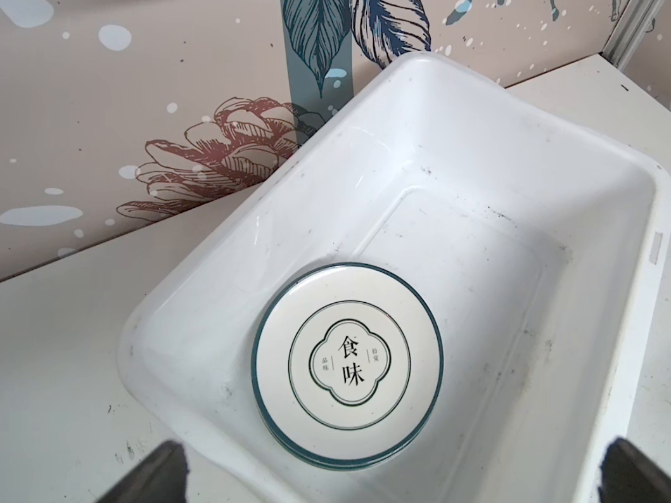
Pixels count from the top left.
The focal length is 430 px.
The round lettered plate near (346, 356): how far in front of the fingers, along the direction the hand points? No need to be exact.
10 in
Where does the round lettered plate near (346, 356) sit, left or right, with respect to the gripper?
left
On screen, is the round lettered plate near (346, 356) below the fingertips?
no
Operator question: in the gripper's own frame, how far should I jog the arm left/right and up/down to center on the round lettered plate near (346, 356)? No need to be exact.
left by 2 in, down by 8 in
